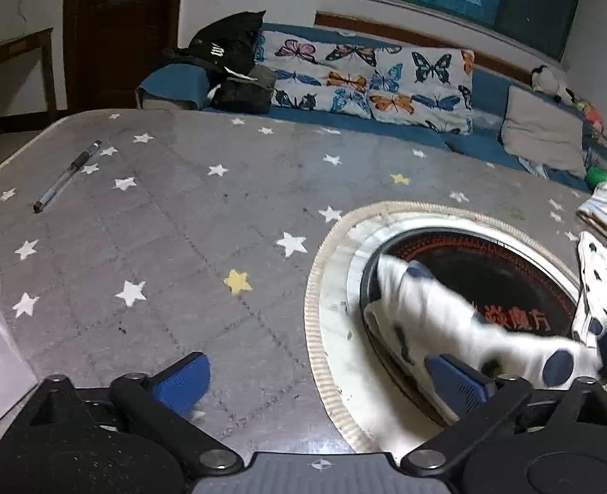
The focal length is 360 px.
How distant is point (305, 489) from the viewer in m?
0.05

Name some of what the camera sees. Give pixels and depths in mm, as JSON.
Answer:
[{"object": "round black cooktop", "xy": [503, 269], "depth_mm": 317}, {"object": "pen", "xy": [66, 177], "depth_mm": 333}, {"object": "star-print table", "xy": [176, 230], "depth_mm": 289}, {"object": "butterfly cushion", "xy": [363, 80], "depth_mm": 1663}]

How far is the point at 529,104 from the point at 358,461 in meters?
2.25

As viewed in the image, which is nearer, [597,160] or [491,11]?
[597,160]

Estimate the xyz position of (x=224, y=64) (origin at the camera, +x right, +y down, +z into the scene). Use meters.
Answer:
(-0.343, -0.783, 1.369)

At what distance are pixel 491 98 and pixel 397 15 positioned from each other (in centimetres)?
91.7

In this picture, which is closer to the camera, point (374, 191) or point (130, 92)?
point (374, 191)

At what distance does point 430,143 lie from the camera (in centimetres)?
152.4

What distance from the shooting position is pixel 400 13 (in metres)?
2.04

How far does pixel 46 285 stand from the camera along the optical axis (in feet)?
0.73

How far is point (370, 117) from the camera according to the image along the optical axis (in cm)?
161.8

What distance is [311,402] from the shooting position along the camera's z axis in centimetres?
18.8

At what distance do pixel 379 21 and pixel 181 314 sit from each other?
242.9 cm

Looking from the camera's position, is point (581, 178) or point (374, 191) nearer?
point (374, 191)

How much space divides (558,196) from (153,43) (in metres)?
2.26

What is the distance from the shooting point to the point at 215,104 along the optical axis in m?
1.38

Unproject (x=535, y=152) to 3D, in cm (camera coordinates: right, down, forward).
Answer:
(130.1, -55.8, 167.4)

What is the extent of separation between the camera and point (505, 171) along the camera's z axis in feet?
1.71
